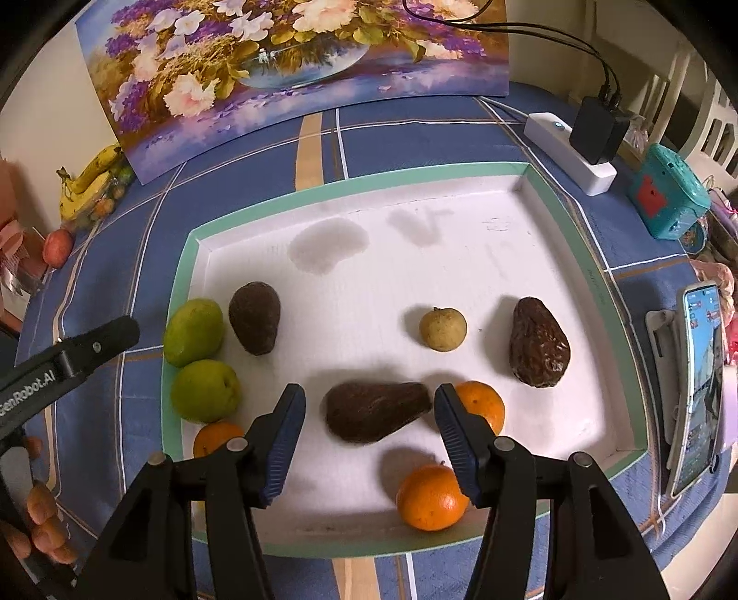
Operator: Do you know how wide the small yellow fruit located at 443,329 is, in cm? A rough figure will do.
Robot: roughly 3 cm
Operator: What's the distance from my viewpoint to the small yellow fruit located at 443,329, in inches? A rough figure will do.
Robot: The camera is 6 in from the small yellow fruit located at 443,329.
